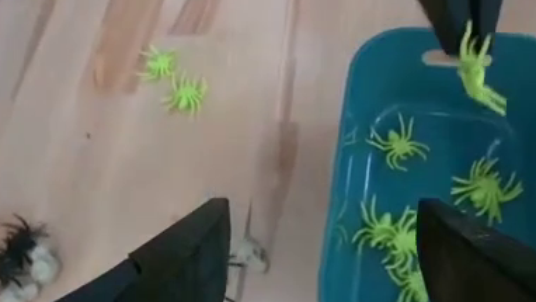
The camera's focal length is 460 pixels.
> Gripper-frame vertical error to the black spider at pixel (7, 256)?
9.3 cm down
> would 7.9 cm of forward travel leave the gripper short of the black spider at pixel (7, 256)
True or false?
true
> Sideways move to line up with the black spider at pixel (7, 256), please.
17.1 cm to the left
